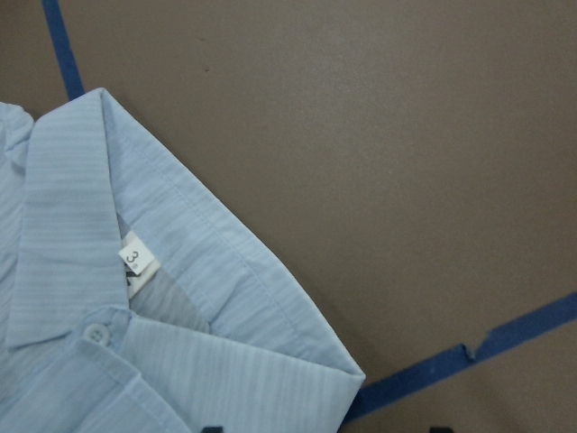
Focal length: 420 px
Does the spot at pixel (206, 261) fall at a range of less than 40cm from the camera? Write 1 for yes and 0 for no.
1
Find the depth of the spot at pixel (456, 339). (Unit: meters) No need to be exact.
0.18m, roughly.
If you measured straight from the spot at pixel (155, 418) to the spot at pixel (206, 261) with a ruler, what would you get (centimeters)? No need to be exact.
My estimate is 7cm.
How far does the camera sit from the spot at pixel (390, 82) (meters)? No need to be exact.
0.22m, roughly.
